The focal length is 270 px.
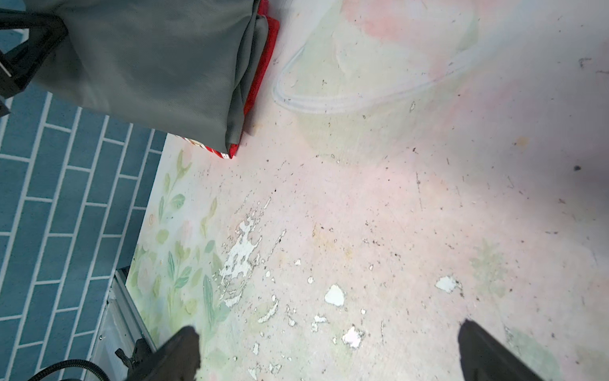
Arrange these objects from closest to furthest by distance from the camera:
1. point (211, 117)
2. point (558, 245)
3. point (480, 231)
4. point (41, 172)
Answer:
point (558, 245) → point (480, 231) → point (211, 117) → point (41, 172)

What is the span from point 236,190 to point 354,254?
0.199m

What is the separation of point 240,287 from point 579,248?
1.048 ft

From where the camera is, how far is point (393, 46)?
0.806ft

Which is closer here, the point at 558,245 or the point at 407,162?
the point at 558,245

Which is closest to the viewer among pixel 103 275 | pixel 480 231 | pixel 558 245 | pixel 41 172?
pixel 558 245

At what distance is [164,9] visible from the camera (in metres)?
0.301

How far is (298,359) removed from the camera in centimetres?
27.0

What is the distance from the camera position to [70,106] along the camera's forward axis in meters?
0.497

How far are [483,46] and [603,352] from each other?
19.5 centimetres

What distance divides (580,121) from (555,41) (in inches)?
2.16

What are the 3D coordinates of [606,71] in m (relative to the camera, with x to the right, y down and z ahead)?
(0.182, -0.067, 0.147)

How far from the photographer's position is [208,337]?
1.222 ft

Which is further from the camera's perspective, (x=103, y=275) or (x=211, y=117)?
(x=103, y=275)

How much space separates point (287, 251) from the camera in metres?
0.299

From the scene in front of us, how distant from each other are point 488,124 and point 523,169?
0.037 m

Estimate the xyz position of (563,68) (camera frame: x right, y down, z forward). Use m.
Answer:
(0.168, -0.074, 0.160)

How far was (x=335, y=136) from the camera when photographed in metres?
0.277

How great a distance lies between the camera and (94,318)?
2.064 feet

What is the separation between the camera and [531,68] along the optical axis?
0.172 meters

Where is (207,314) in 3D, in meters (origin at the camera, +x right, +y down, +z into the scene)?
(-0.129, 0.157, 0.380)

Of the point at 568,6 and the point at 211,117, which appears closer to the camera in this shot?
the point at 568,6

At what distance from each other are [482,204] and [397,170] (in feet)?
0.224
